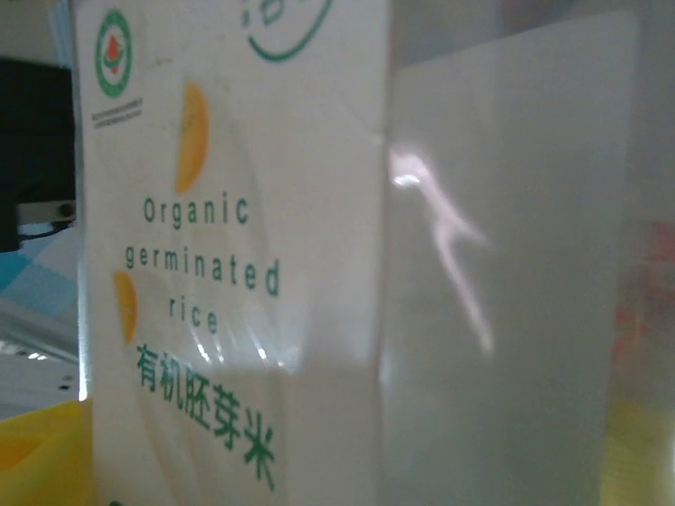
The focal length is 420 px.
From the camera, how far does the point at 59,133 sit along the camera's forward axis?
16.2cm

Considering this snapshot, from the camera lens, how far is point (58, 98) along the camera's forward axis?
6.29 inches

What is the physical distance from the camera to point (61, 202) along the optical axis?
174 mm

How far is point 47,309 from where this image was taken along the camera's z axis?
2.072 ft

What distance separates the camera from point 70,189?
0.572ft

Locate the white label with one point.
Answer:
(212, 264)

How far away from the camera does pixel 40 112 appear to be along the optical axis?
15.6cm

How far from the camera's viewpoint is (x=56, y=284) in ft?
2.068

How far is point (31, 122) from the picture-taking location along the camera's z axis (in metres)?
0.155
